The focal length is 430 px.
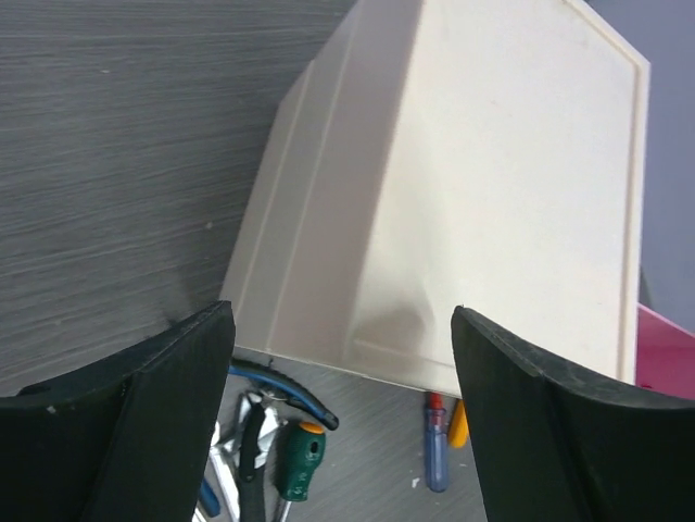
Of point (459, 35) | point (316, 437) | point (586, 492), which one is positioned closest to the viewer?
point (586, 492)

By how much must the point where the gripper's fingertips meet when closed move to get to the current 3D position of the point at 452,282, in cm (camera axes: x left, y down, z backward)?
(-4.3, -0.9, -1.8)

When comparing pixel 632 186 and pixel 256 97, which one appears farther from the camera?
pixel 256 97

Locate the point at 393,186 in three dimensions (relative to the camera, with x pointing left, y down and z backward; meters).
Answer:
(-0.017, -0.029, -0.159)

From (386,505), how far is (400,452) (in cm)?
4.9

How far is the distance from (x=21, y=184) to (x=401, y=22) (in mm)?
286

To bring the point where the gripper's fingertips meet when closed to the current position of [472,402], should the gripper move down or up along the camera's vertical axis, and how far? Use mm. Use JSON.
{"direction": "down", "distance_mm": 23}

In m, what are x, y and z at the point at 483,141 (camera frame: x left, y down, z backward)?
(-0.060, -0.053, -0.186)

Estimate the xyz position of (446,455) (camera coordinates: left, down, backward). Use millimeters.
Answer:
(-105, 203, -449)

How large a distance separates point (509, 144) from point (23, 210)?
0.324 metres

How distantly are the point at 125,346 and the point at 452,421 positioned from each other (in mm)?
327

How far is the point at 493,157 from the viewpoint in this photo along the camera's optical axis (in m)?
0.188

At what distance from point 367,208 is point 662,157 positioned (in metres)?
0.717

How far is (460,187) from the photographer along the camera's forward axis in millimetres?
176

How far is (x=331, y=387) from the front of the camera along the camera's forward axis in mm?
397

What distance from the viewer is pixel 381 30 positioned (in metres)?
0.206

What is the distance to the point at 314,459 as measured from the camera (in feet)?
1.141

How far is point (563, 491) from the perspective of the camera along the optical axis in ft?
0.239

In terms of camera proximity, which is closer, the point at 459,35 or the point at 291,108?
the point at 459,35

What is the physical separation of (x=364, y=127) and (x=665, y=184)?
27.45 inches

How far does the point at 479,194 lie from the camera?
7.12 inches

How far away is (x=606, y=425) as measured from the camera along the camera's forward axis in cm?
6.0

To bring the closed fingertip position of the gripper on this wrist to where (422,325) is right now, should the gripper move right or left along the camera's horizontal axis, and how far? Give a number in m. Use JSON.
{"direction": "right", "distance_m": 0.030}

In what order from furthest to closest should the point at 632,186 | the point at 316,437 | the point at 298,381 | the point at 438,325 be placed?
the point at 298,381 > the point at 316,437 > the point at 632,186 > the point at 438,325

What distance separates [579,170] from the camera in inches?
8.60

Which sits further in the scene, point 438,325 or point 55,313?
point 55,313

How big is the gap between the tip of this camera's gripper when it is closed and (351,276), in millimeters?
13
